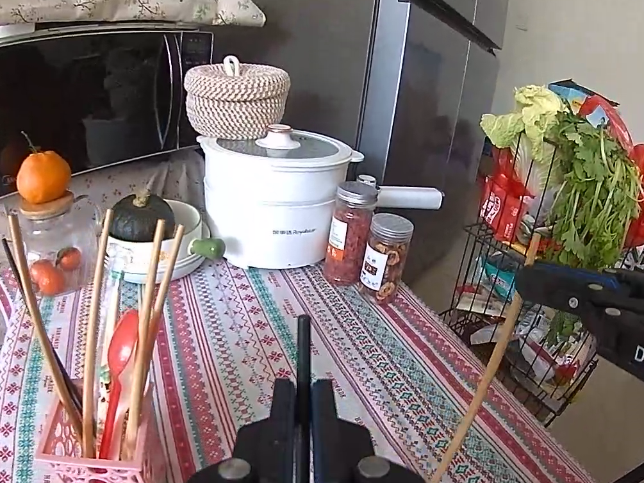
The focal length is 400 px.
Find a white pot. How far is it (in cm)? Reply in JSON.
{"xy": [271, 190], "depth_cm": 51.5}
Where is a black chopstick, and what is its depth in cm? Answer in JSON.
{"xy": [71, 387], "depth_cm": 25.1}
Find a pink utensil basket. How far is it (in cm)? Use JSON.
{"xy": [139, 476], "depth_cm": 21.9}
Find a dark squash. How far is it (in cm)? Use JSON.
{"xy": [135, 213], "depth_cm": 50.3}
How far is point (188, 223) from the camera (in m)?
0.569
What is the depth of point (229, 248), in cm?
58.4
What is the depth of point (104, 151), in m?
0.602
